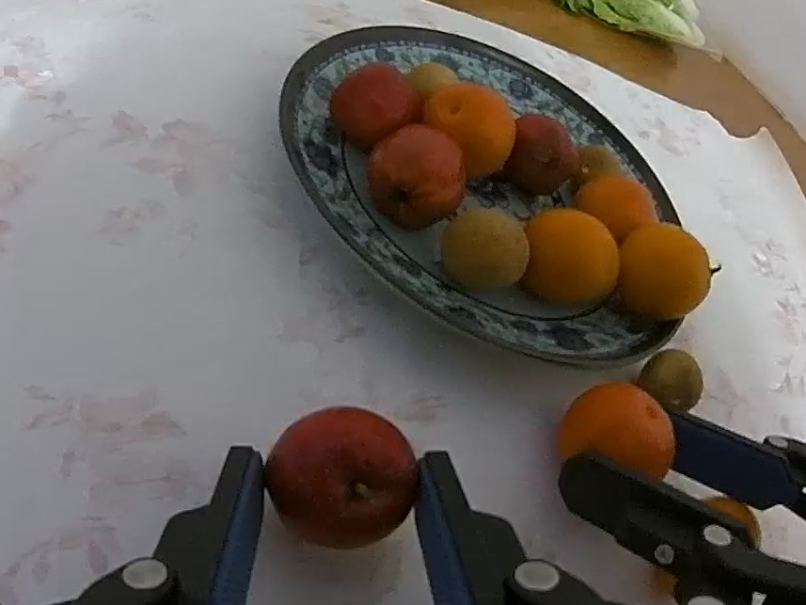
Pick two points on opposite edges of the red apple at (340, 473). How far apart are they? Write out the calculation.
Actual size ≈ 2.9 cm
Opposite edges: (340, 406), (340, 549)
Size in pixels = 549 − 406 = 143 px
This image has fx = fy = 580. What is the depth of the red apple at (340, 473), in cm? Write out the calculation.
Distance from the camera = focal length × actual size ÷ size in pixels = 580 × 2.9 ÷ 143 = 11.8 cm
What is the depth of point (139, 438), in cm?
13.4
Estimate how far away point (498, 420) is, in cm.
16.4
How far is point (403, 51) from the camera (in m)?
0.241
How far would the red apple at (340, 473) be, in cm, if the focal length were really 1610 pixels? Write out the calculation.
Distance from the camera = focal length × actual size ÷ size in pixels = 1610 × 2.9 ÷ 143 = 32.7 cm
